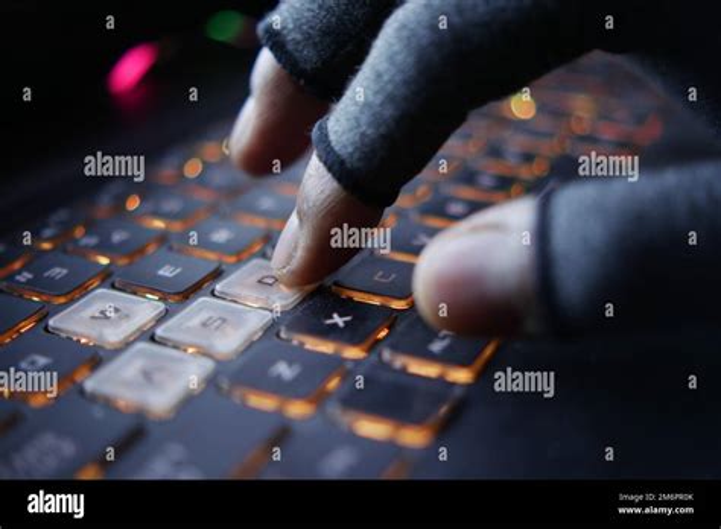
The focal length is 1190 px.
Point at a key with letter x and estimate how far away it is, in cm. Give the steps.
Pixel: (338, 326)
Edge pixels: (282, 327), (390, 326)
Size in the image = √((390 - 282)² + (327 - 326)²) = 108 px
Actual size ≈ 1.6 cm
Depth = focal length × actual size / size in the image = 1190 × 1.6 / 108 = 17.6 cm
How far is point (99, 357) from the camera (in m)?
0.169
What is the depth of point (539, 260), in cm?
14.8
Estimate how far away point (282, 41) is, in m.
0.204
